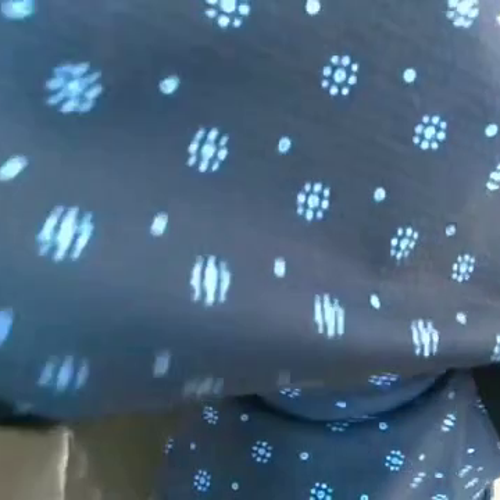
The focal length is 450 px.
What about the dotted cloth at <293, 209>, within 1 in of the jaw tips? no
